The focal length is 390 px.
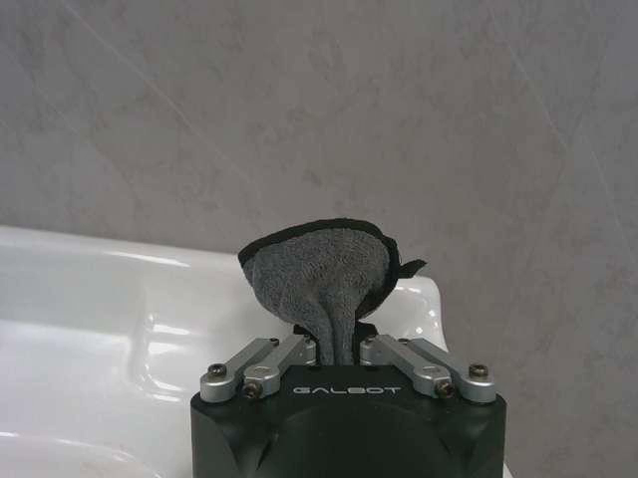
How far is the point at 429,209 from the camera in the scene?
0.293 meters

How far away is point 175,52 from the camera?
0.818 ft

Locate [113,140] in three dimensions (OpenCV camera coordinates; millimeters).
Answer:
(-139, -70, 268)

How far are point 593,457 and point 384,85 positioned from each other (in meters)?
0.421

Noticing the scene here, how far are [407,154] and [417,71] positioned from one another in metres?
0.055

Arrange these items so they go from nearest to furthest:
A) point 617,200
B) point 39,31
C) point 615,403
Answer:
point 39,31, point 617,200, point 615,403

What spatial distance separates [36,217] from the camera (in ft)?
0.939

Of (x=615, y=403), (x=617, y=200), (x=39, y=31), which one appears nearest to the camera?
(x=39, y=31)

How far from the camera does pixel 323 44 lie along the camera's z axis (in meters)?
0.250

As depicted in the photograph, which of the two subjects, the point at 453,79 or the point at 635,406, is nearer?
the point at 453,79

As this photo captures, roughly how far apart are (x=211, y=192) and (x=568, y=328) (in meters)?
0.320

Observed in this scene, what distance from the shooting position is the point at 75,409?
0.233m

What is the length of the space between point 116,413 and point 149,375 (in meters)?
0.030

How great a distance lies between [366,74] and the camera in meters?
0.258

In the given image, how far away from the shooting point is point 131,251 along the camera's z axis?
0.914ft

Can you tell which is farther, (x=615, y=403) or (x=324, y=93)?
(x=615, y=403)

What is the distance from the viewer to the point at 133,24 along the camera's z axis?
9.57 inches

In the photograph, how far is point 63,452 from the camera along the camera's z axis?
0.692 feet

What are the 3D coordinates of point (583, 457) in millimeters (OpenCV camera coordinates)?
(273, 219, 390)

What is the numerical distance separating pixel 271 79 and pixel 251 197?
0.083 metres

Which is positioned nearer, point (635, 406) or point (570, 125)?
point (570, 125)

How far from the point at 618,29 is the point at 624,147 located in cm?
8.0

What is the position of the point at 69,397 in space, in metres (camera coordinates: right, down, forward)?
(-0.152, 0.097, 0.240)
